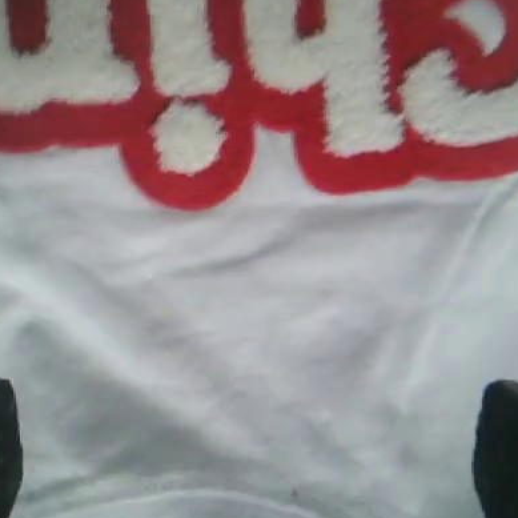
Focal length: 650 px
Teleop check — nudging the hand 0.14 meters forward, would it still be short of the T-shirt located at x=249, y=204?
no
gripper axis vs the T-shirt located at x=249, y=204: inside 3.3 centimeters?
yes
